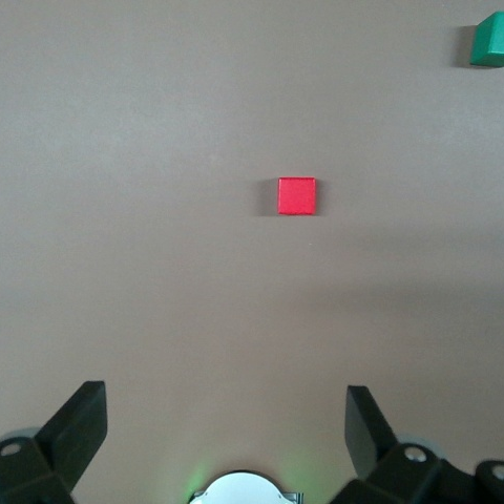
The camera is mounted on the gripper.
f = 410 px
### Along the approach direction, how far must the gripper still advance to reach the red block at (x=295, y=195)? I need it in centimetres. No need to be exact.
That'd be 40 centimetres.

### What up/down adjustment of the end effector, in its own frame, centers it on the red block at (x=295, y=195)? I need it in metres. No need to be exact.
Move 0.11 metres up.

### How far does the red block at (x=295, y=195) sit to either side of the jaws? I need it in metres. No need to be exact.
I'd say 0.07 metres right.

